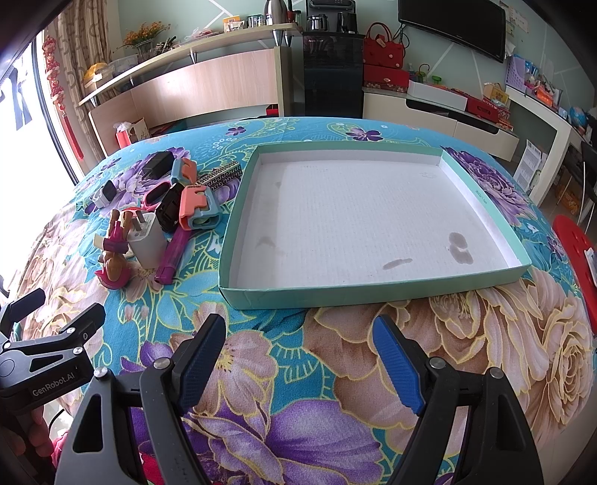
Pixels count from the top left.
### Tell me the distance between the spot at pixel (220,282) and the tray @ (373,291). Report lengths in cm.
10.6

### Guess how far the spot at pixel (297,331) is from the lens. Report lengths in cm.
15.7

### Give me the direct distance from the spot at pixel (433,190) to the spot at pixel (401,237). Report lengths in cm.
11.5

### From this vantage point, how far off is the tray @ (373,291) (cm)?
15.0

